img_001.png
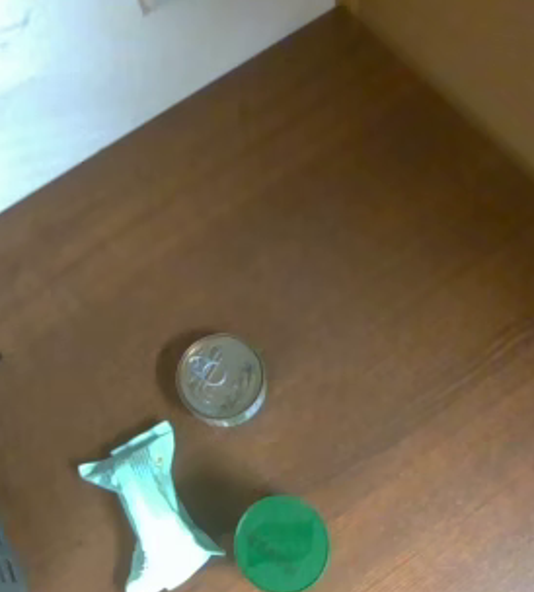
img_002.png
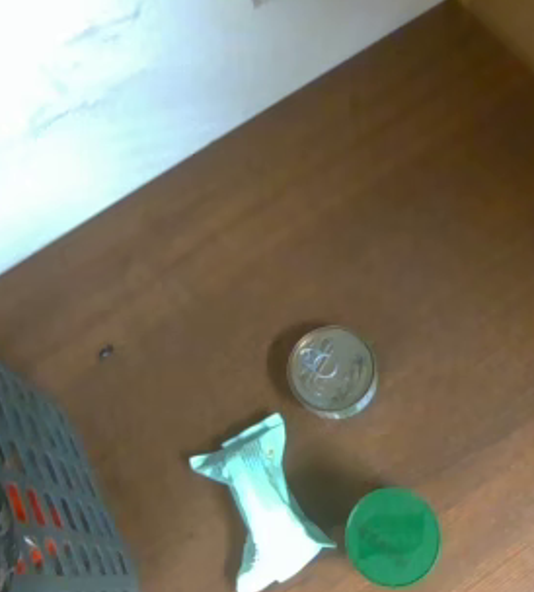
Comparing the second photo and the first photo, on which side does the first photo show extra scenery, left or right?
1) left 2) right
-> 2
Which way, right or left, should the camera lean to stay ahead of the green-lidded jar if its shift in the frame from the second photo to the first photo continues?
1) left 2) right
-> 1
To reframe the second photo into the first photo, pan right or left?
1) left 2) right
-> 2
